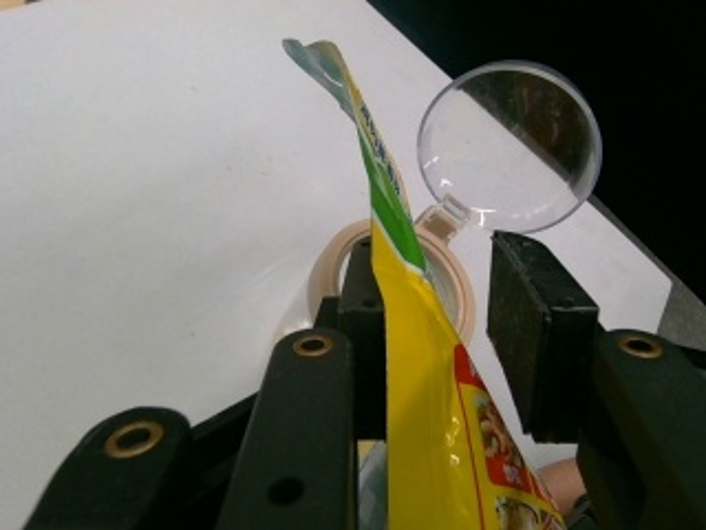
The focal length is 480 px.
Question: At what distance from the camera does the spot at pixel (546,186) appear?
A. 8 inches
B. 2 inches
C. 18 inches
D. 4 inches
Answer: A

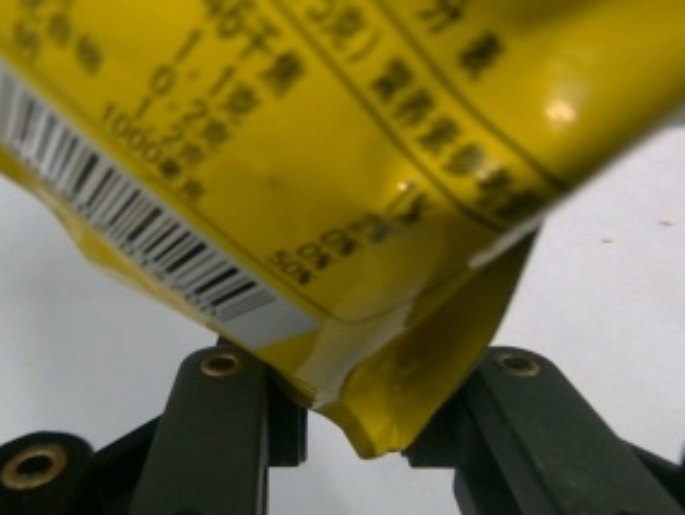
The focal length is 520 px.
Question: At what distance from the camera does the spot at pixel (15,299) appear?
A. 16 inches
B. 8 inches
C. 69 inches
D. 34 inches
Answer: B

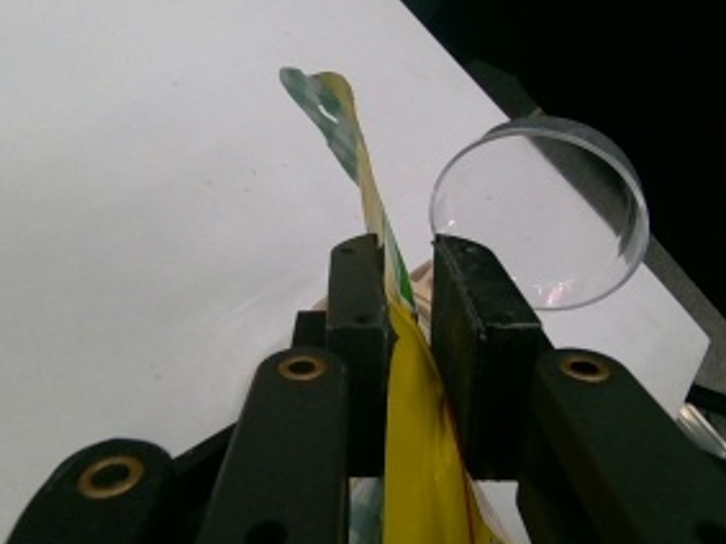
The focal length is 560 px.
Question: At what distance from the camera does the spot at pixel (365,1) appear?
A. 6 inches
B. 17 inches
C. 3 inches
D. 10 inches
Answer: B

